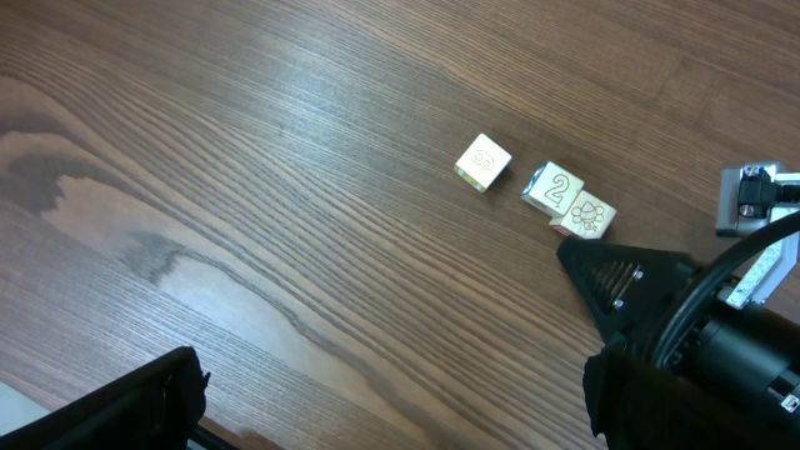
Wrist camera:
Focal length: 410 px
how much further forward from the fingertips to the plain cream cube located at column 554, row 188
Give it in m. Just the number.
0.204
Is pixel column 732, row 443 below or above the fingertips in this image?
below
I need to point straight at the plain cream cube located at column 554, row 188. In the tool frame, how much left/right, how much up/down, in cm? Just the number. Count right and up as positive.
11.1, -3.2
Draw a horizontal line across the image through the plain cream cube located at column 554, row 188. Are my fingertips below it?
yes
